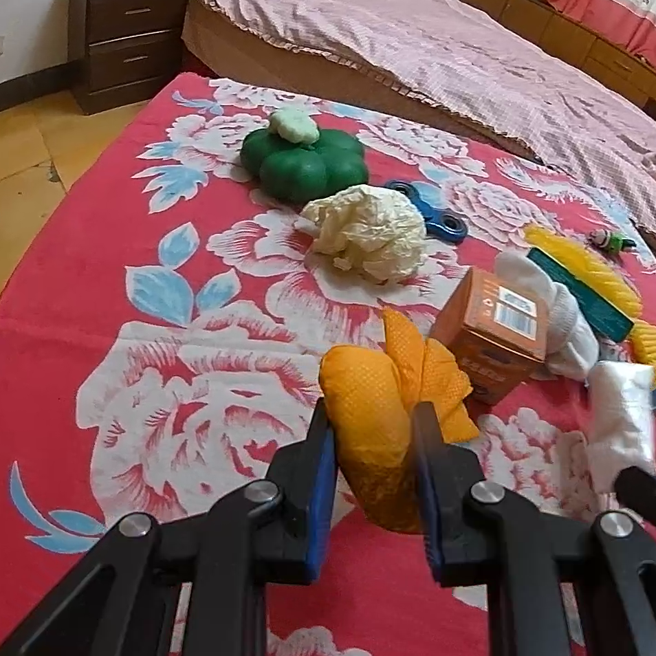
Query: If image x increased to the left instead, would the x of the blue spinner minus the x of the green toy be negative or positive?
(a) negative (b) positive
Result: a
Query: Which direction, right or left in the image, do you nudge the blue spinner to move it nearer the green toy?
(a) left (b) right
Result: a
